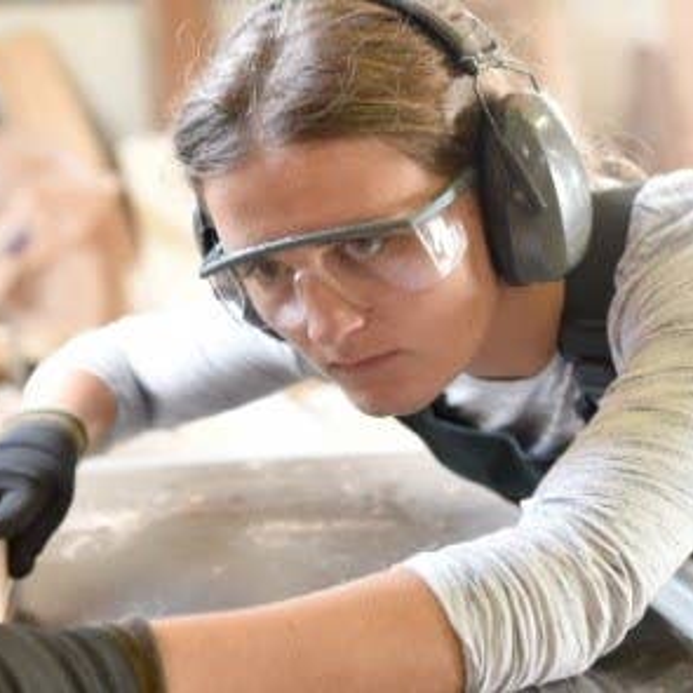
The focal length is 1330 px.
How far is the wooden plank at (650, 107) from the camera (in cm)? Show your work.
Endpoints: (640, 46), (663, 170)
Physical span ~ 38.5 cm
Apparent span = sqrt((663 - 640)**2 + (170 - 46)**2) = 126 px
Depth = focal length * physical span / apparent span = 1330 * 38.5 / 126 = 406.4 cm
